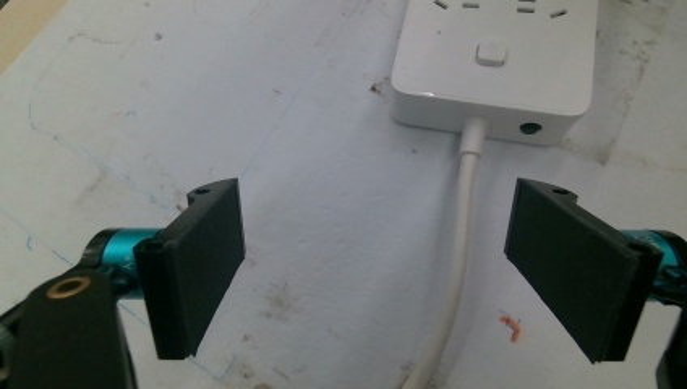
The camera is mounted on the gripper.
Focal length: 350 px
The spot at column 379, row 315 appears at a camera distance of 16.2cm.
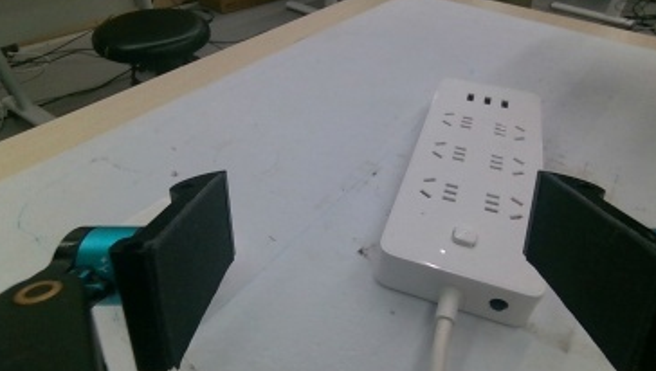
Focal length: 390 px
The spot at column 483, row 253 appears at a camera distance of 20.4cm.
